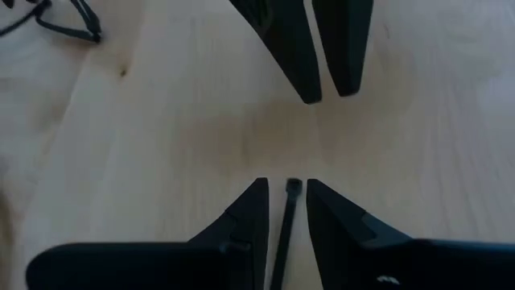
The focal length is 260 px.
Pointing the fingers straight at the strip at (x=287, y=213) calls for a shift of 0.4 centimetres to the right and 2.1 centimetres down.
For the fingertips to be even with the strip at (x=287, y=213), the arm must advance 1.4 centimetres.
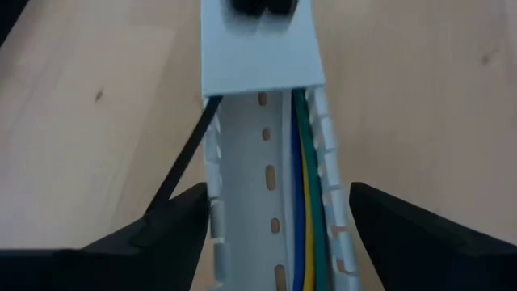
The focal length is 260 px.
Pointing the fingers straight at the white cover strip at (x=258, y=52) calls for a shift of 1.1 centimetres to the left and 5.5 centimetres up.
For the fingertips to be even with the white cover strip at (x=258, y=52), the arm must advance 1.9 centimetres.
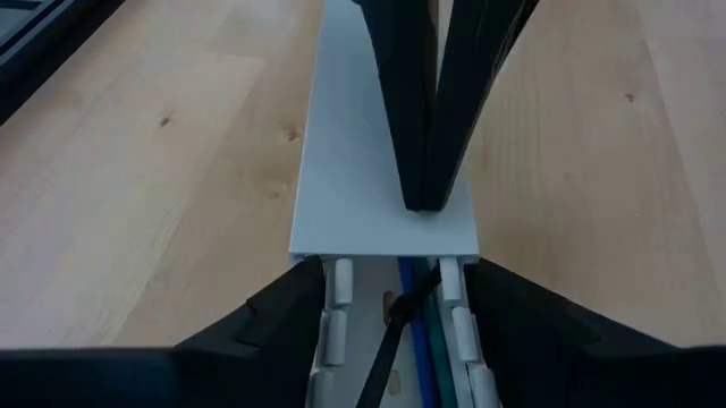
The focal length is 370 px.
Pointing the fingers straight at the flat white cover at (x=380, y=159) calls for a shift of 0.5 centimetres to the left and 2.9 centimetres up.
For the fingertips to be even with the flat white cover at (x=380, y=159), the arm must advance 2.0 centimetres.
